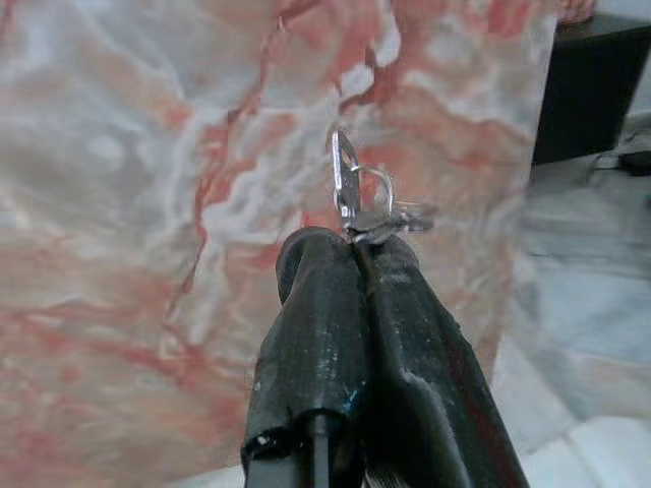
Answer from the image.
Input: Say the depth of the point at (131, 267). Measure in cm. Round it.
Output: 38 cm.
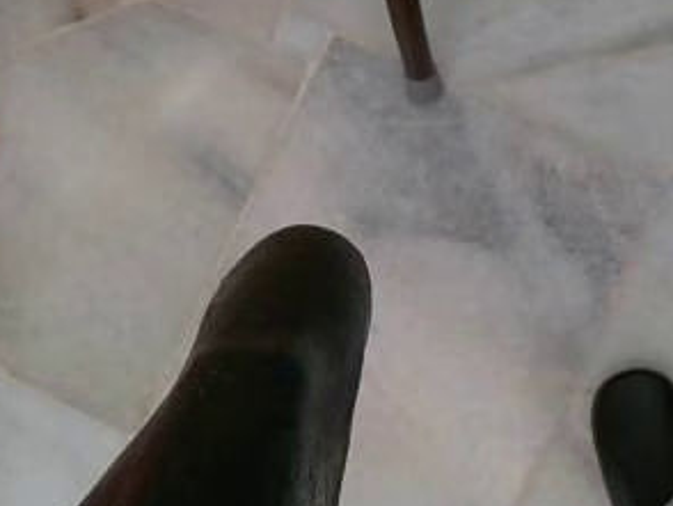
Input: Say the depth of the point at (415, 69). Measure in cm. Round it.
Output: 63 cm.
